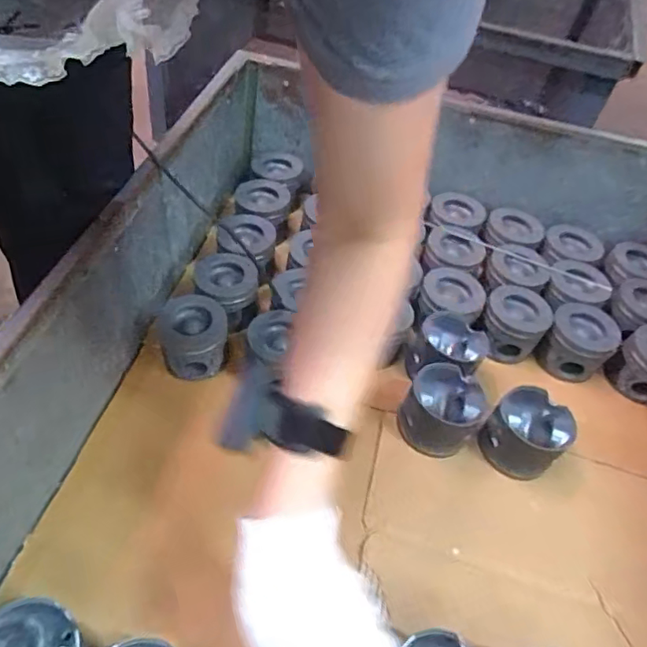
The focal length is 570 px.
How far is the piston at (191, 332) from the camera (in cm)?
75.7
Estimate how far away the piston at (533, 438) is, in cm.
71.0
